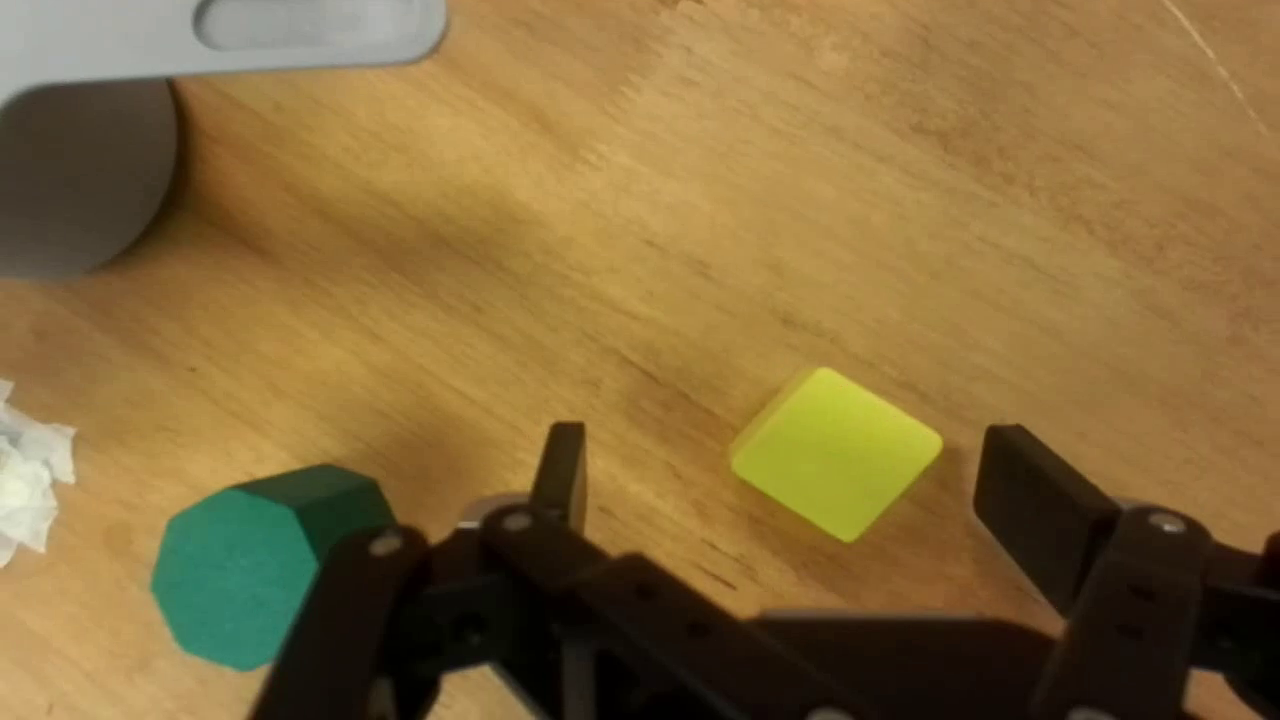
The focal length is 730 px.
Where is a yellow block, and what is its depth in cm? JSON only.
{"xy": [833, 451], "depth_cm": 14.4}
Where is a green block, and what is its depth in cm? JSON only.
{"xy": [246, 543], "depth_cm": 15.3}
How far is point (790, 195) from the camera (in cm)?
18.0
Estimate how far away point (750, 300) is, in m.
0.18
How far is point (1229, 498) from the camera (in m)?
0.17
